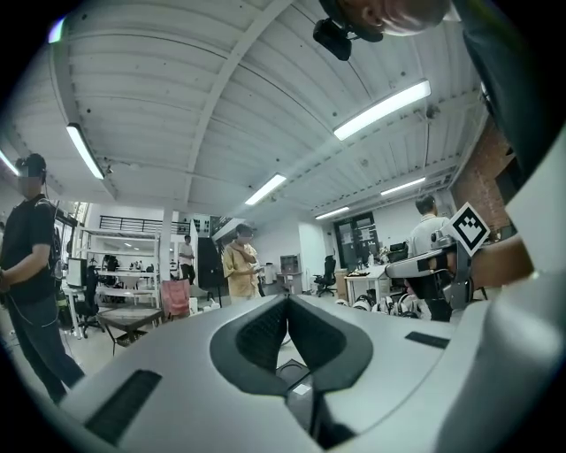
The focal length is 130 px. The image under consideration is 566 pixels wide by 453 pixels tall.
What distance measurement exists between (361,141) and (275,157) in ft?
5.072

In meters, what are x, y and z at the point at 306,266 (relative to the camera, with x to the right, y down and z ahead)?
(0.675, 1.310, 4.459)

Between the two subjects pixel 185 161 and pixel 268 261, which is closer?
pixel 185 161

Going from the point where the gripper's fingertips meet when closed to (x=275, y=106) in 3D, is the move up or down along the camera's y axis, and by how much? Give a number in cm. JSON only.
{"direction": "up", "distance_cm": 157.1}

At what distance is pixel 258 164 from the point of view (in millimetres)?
2378

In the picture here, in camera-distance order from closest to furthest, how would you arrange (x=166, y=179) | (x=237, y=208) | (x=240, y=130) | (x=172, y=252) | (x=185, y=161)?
(x=240, y=130)
(x=185, y=161)
(x=166, y=179)
(x=237, y=208)
(x=172, y=252)

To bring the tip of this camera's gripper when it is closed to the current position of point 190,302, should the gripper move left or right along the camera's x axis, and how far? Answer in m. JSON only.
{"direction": "left", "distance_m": 1.026}

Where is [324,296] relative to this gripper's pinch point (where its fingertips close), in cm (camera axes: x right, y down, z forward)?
(113.2, 203.2, 365.1)

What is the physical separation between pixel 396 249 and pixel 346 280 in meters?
1.681

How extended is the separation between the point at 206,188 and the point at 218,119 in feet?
6.278

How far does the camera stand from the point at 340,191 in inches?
152.30

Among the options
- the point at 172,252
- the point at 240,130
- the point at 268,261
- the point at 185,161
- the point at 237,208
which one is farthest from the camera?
the point at 172,252

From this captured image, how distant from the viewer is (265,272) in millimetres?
4909

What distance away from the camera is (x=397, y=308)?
1.369 metres

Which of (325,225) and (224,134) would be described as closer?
(224,134)

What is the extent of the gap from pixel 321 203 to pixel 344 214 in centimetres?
167.9

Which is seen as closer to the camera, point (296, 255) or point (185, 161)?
point (185, 161)

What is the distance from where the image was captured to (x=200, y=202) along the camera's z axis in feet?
11.593

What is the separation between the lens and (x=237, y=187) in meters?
2.722

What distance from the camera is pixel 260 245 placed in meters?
5.680

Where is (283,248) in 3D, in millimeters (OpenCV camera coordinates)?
(-115, 730, 4898)

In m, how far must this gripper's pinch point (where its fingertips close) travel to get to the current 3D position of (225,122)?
2.151

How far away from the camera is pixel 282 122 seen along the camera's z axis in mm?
1582

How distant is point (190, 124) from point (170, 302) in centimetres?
336.1

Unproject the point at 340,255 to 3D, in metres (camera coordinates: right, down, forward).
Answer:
(2.500, 1.241, 5.893)

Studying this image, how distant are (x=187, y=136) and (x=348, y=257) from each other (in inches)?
255.43

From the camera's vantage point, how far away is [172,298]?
7.330 feet
